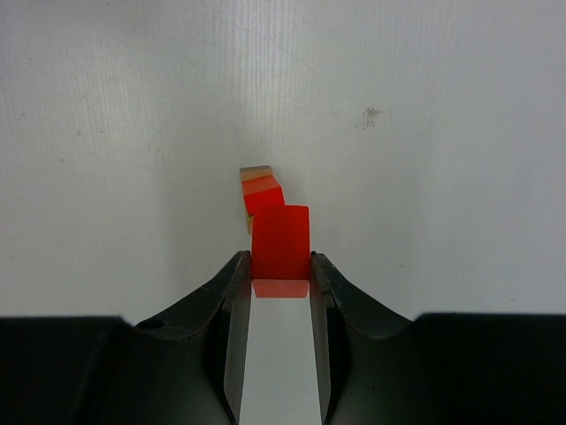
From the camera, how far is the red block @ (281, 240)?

Approximately 5.9 in

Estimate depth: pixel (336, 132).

Approximately 11.2 in

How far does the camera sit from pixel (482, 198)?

Approximately 12.5 in

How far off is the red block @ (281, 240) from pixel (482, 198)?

Approximately 9.9 in

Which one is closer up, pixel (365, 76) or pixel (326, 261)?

Pixel (326, 261)

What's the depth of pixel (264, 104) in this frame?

Approximately 10.7 in

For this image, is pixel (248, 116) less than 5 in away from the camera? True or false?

False

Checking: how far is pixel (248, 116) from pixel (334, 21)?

Approximately 3.8 in

